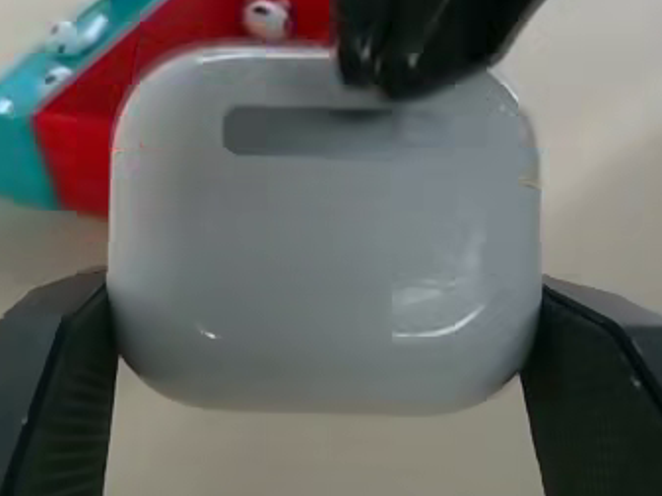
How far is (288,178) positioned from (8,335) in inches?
1.38

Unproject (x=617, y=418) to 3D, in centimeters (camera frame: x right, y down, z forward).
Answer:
(2.7, 1.6, 7.5)

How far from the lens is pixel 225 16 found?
0.37 meters

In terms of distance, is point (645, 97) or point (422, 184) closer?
point (422, 184)

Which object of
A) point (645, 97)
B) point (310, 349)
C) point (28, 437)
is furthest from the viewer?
point (645, 97)

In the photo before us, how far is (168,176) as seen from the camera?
0.09m

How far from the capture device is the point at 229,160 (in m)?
0.09

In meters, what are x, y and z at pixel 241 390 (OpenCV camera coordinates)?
(-0.010, 0.016, 0.089)

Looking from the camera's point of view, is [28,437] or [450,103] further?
[450,103]

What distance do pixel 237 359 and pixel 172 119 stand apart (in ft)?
0.10

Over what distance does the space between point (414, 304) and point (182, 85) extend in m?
0.04

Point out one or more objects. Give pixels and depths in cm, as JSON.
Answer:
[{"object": "red tray", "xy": [152, 32], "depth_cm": 32.4}]

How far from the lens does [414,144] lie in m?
0.09

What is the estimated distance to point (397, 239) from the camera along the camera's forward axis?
89mm

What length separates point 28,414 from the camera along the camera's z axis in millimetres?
63

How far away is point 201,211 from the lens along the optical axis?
8.8 cm

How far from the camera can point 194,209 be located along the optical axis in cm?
8.9
